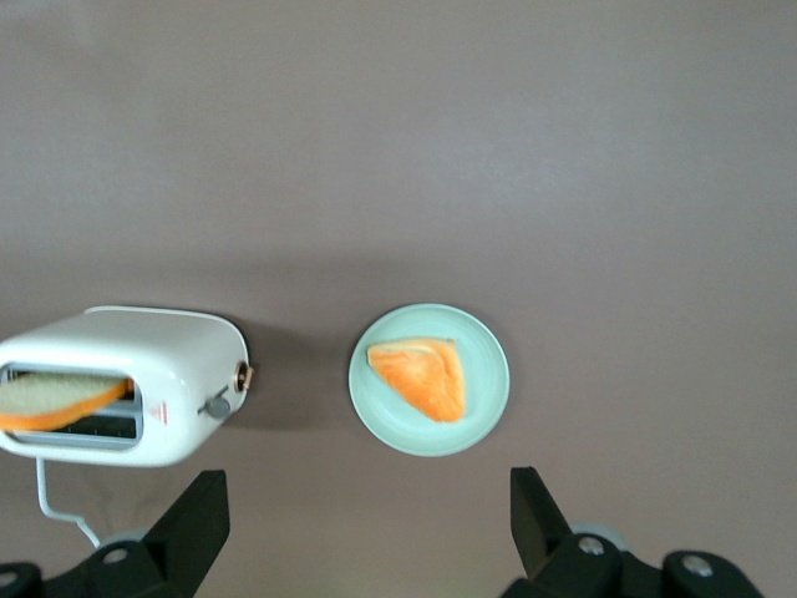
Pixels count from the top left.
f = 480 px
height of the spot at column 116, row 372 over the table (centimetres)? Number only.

16.3

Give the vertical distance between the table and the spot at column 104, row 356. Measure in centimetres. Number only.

16.1

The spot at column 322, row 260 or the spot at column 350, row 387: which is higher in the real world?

spot at column 350, row 387

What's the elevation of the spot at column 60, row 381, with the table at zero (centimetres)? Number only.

16.4

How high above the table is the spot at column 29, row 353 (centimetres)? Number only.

16.2

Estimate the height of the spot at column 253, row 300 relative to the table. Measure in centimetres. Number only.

0.0

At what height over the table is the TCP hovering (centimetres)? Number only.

45.5

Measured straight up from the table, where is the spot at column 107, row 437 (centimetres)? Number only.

14.8

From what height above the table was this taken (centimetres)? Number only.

59.6

